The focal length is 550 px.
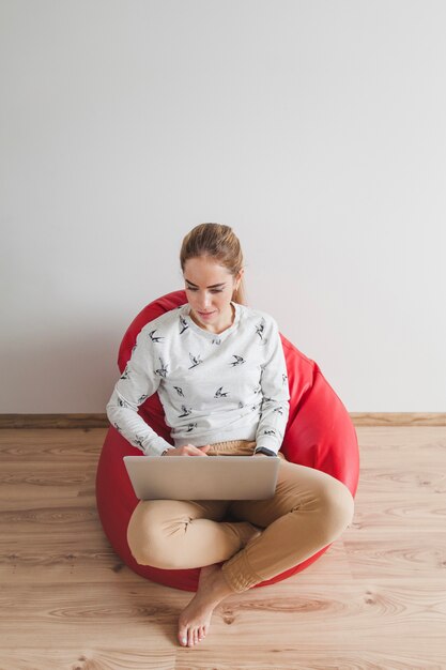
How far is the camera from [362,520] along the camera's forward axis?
1916 millimetres

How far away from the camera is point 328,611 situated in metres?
1.56

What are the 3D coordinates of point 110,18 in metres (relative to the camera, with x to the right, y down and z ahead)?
(-0.38, -1.08, 1.87)

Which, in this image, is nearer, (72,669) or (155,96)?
(72,669)

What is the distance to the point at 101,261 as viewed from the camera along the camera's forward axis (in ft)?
7.15

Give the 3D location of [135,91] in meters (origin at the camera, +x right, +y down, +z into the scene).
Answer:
(-0.31, -0.86, 1.95)

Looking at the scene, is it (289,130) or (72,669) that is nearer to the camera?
(72,669)

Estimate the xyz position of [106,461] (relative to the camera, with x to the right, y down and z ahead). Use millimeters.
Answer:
(-388, 422, 1830)

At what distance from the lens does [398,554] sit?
5.78 feet

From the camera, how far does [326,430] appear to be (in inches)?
70.9

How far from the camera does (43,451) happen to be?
229 centimetres

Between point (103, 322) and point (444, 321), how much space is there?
4.73 feet

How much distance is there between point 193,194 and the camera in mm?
2084

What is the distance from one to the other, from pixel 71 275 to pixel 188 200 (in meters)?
0.56

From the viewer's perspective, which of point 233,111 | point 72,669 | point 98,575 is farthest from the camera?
point 233,111

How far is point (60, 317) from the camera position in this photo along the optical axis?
228cm

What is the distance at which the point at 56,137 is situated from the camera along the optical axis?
6.59 feet

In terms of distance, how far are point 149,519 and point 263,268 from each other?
114 centimetres

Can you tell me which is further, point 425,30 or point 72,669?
point 425,30

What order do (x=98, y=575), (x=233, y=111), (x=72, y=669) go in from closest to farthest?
(x=72, y=669) < (x=98, y=575) < (x=233, y=111)

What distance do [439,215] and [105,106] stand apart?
1334 millimetres

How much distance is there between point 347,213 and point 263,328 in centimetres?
69

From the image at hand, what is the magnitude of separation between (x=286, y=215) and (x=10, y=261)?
1.10 meters
